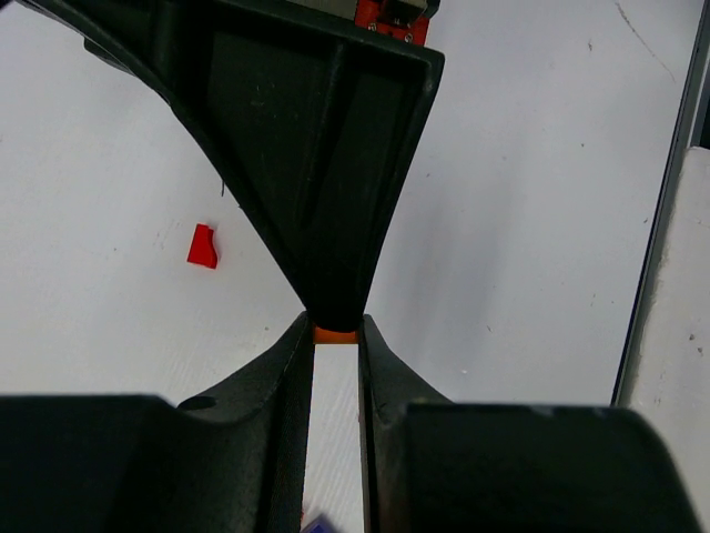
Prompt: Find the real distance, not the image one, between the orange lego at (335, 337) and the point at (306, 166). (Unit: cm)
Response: I'd say 5 centimeters.

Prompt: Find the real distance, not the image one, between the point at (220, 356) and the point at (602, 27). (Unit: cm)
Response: I'd say 44 centimeters.

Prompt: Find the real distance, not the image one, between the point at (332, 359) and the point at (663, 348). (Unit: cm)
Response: I'd say 27 centimeters.

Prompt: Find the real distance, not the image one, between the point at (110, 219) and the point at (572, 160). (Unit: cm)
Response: I'd say 39 centimeters.

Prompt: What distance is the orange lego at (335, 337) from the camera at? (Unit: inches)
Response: 5 inches.

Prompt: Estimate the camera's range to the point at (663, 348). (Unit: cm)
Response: 35 centimeters from the camera.

